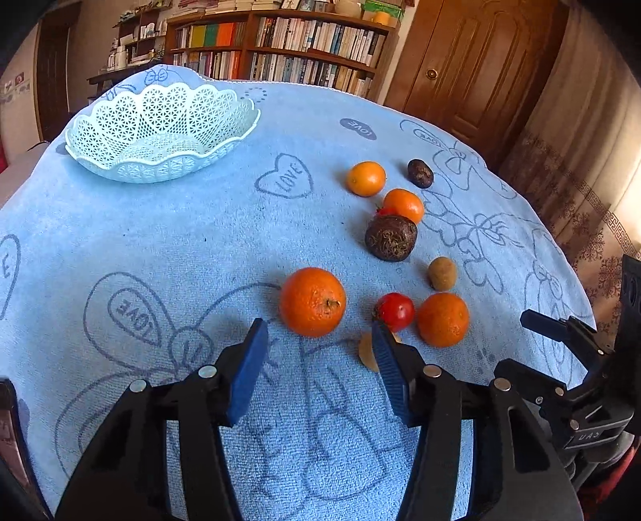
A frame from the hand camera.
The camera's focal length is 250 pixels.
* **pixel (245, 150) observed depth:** 25.5 cm
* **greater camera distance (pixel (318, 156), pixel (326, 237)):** pixel (318, 156)
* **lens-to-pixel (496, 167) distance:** 115.3 cm
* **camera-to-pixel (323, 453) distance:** 9.7 cm
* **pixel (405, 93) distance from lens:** 113.5 cm
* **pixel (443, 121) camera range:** 115.3 cm
